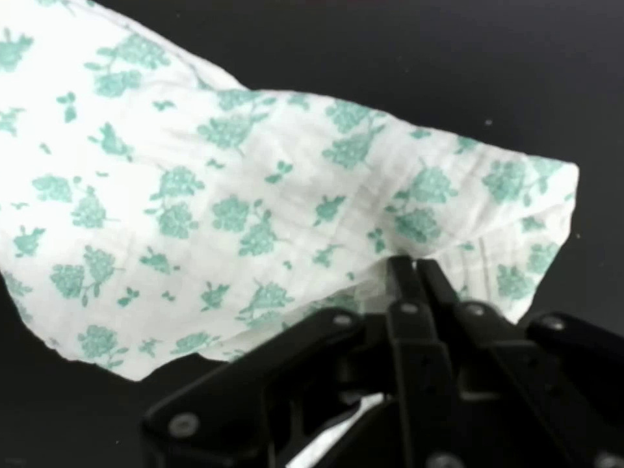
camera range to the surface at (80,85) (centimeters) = 15.7
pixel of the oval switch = Not visible.
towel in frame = Yes.
